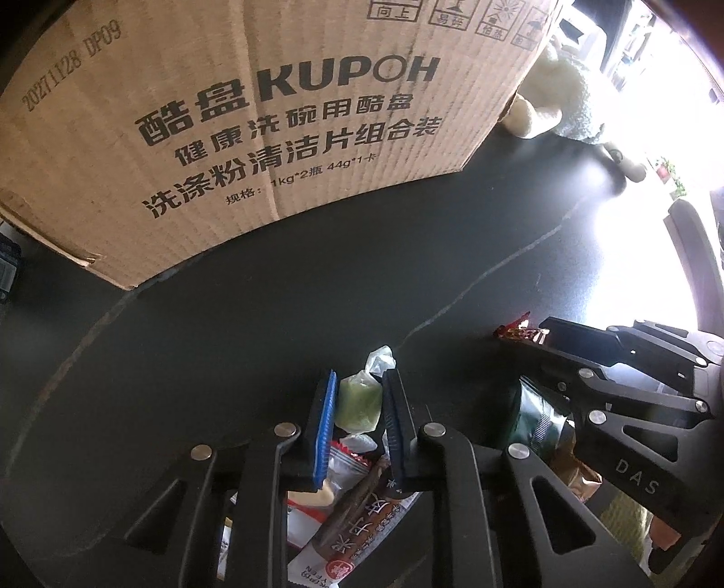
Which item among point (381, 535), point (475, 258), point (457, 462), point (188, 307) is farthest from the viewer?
point (475, 258)

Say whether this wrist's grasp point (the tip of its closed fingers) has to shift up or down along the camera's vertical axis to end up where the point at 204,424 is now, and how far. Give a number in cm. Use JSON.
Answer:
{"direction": "down", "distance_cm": 2.4}

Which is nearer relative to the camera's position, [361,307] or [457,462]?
[457,462]

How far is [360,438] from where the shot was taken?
11.5 cm

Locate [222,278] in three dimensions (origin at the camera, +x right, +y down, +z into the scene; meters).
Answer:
(-0.072, -0.015, 0.134)

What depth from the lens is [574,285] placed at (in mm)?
163

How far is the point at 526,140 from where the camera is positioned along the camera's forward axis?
19.9cm

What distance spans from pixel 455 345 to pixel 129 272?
7.03 inches

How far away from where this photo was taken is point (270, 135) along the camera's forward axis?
0.08m

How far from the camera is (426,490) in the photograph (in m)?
0.07

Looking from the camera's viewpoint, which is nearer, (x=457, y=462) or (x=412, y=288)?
(x=457, y=462)

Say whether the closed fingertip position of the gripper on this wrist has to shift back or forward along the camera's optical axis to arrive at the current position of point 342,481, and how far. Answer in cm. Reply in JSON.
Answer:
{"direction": "back", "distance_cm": 2.1}

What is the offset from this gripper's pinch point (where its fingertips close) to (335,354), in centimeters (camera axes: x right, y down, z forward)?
(-1.1, -1.2, 0.1)

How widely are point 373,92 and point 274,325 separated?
0.11 metres

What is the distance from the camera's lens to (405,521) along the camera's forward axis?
0.11 meters

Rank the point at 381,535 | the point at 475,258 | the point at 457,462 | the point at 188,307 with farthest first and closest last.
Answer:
the point at 475,258 > the point at 188,307 > the point at 381,535 > the point at 457,462

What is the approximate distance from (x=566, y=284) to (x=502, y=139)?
5.54 inches

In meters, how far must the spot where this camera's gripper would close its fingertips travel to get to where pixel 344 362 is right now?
0.01

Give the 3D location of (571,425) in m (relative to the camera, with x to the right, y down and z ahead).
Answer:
(0.138, 0.077, 0.129)

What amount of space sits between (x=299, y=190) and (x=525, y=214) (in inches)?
6.25

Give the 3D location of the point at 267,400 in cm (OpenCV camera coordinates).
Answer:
(-4.4, 4.4, 12.3)

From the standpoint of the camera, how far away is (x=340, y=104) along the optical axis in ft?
0.26

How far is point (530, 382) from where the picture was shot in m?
0.13

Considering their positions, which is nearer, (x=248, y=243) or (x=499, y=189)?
(x=248, y=243)

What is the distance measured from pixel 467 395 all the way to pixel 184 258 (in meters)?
0.17

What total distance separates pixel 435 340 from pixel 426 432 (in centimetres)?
6.9

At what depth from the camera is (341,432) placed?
0.12m
